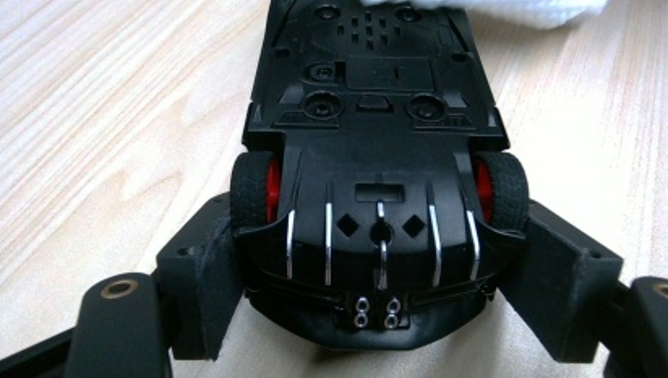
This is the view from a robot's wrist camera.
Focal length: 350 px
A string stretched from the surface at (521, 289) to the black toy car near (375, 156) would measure 4.4 cm.
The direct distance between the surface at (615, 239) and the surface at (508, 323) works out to 4.4 cm.
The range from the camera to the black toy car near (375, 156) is 7.5 cm.
